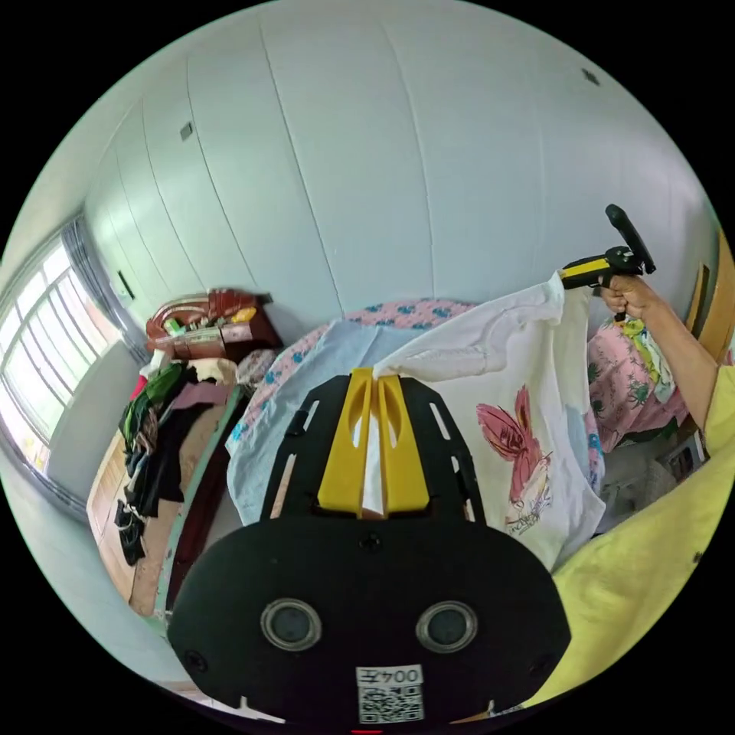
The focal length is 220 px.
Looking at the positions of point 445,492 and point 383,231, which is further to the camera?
point 383,231

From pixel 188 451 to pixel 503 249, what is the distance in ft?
9.196

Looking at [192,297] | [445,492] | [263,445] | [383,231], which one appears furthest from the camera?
[192,297]

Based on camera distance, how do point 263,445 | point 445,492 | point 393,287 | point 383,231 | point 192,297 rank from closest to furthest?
point 445,492 < point 263,445 < point 383,231 < point 393,287 < point 192,297

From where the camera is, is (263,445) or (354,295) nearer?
(263,445)

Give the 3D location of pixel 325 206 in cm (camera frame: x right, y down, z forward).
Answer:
(-27.3, -103.2, 108.0)

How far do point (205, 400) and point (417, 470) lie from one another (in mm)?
2109

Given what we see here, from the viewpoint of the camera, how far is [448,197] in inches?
36.69

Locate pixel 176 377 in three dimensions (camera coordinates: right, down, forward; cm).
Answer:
(-169.1, 2.7, 142.9)

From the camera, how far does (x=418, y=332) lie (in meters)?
1.163

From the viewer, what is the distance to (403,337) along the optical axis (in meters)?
1.175

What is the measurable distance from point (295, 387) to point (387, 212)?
3.712ft

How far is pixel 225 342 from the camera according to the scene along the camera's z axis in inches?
70.68

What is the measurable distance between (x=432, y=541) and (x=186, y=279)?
8.757ft

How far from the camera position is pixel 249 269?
1.488 m

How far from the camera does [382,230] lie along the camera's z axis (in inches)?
45.58

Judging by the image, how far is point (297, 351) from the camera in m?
1.283

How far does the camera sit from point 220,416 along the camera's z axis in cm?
170.4

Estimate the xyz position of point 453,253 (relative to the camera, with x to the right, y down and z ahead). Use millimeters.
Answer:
(527, -757, 1181)

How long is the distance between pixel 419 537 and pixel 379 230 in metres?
1.451

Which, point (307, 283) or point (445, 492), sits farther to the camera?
point (307, 283)

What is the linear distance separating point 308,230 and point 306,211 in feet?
0.433

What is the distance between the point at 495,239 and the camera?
104.2 centimetres
